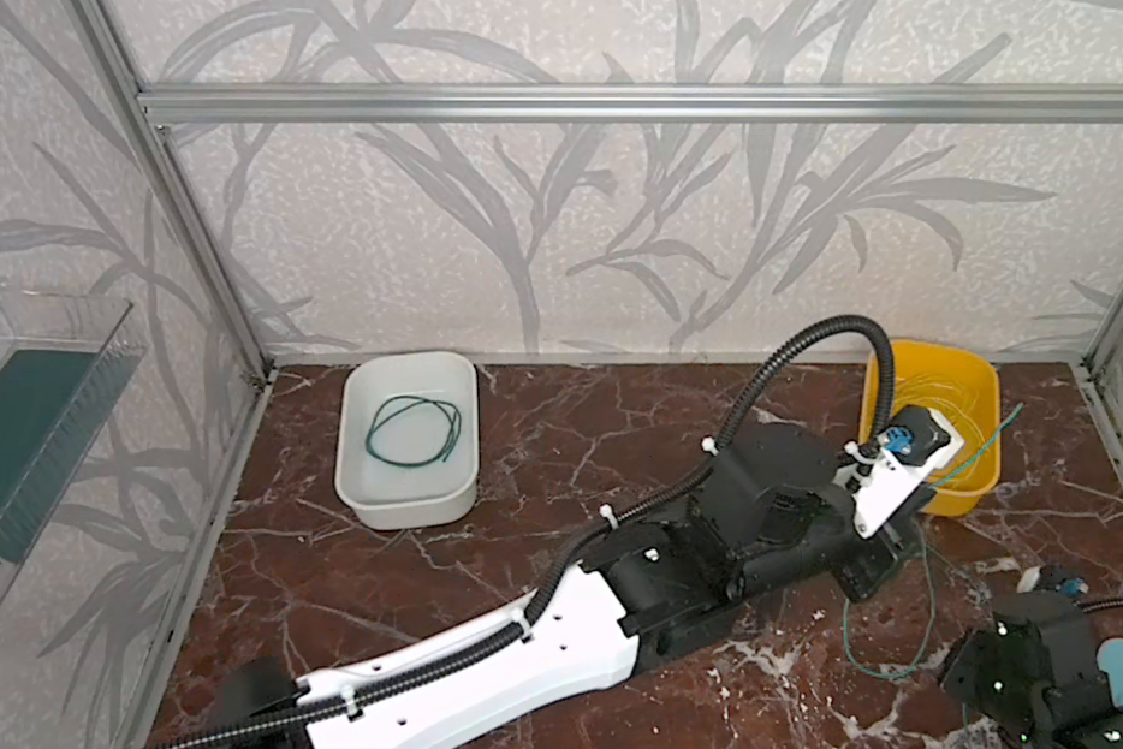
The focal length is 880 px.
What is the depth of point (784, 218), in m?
1.11
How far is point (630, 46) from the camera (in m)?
0.94
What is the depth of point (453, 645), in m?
0.48
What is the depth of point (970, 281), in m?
1.20
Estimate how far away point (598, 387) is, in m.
1.22
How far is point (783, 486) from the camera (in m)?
0.51
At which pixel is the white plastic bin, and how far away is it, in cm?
(408, 432), 115.1 cm
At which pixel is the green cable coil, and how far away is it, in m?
(393, 405), 1.174 m
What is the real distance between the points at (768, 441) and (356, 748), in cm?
28.1
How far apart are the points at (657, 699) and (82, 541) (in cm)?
61.2
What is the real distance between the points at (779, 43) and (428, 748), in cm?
79.3
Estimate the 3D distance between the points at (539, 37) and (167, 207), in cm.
48.5
